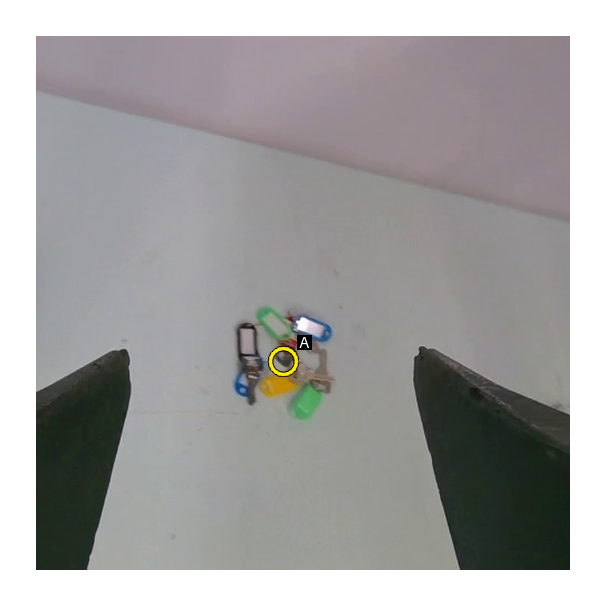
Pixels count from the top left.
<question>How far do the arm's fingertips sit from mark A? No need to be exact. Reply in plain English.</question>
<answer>The separation between the fingertips and mark A measures 39 centimeters.</answer>
